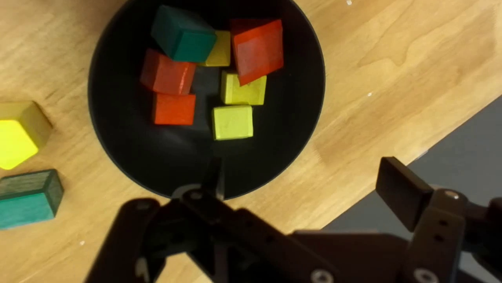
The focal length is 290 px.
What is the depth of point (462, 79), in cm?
37.4
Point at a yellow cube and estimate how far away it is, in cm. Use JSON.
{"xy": [25, 125], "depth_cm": 19.8}
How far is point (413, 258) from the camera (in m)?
0.073
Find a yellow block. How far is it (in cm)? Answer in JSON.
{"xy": [246, 94], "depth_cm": 25.3}
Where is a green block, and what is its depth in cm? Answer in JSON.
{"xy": [30, 190], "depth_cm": 22.3}
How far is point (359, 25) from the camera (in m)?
0.290
